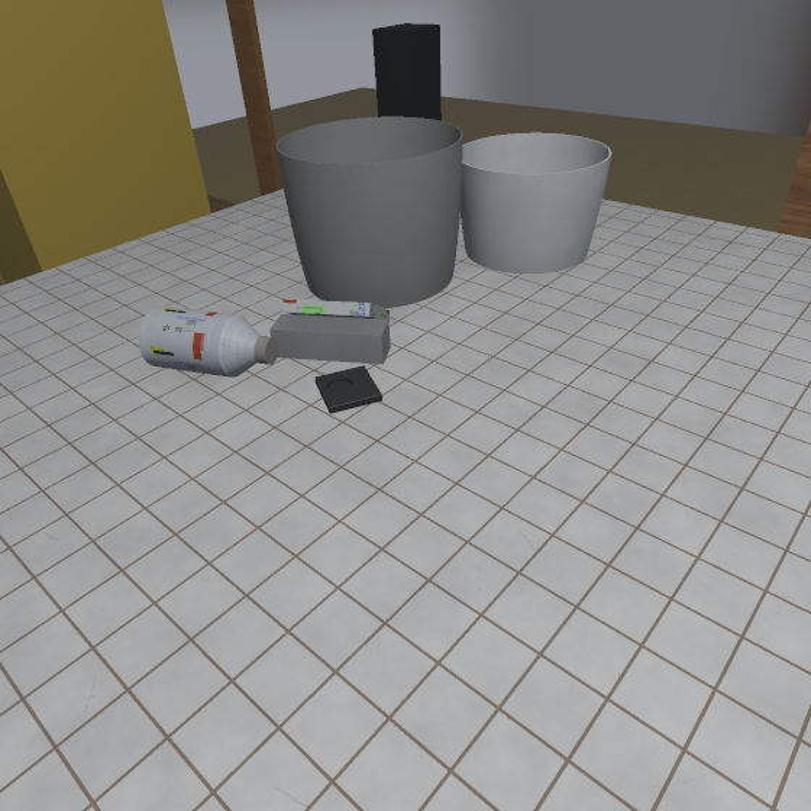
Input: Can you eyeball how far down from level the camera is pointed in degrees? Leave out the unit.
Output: 36
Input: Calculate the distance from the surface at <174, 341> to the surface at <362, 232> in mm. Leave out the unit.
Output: 253
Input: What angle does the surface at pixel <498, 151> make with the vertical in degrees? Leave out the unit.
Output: 4
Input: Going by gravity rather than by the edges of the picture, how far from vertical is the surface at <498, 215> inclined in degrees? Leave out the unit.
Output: 6
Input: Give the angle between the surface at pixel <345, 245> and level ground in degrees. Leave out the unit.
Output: 86
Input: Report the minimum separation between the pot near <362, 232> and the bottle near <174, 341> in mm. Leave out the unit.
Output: 144
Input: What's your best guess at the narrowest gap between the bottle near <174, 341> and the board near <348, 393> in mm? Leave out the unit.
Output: 48
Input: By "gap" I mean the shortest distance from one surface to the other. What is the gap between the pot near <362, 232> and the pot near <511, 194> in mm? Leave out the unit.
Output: 8
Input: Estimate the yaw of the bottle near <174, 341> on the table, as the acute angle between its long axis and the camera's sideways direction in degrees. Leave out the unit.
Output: 17
